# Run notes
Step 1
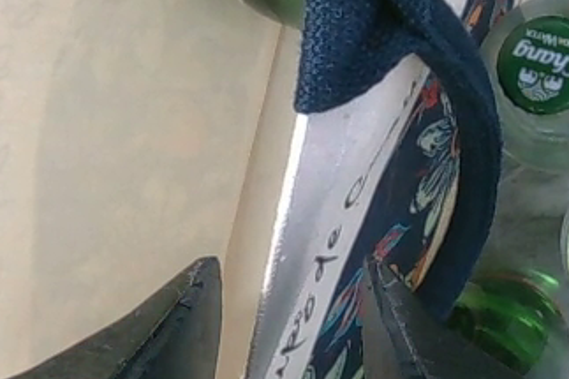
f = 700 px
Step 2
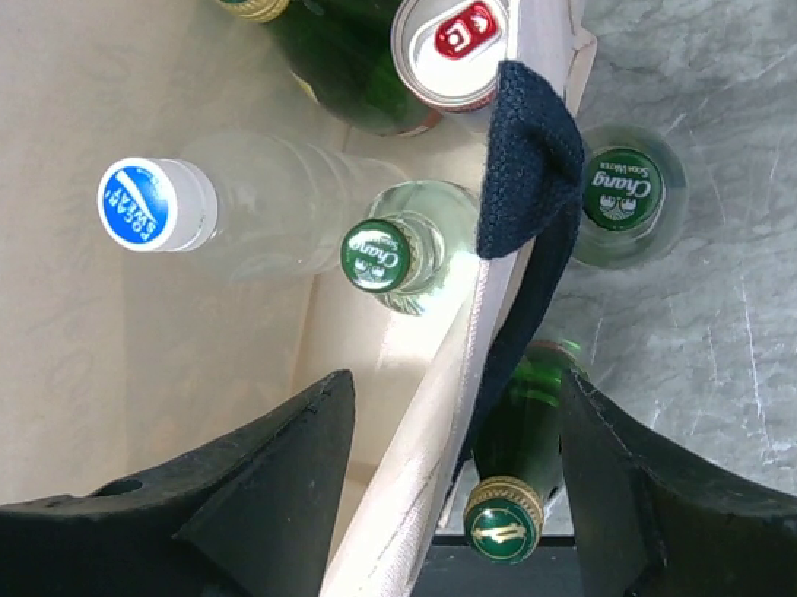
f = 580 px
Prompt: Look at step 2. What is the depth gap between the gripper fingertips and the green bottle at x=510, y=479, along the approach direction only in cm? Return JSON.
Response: {"result_cm": 0.6}

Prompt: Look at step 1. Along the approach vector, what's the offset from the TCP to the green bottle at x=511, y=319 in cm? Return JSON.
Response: {"result_cm": 6.0}

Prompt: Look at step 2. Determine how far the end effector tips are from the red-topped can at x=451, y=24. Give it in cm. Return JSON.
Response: {"result_cm": 15.3}

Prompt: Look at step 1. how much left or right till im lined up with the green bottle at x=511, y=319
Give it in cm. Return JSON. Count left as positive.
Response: {"left_cm": -8.6}

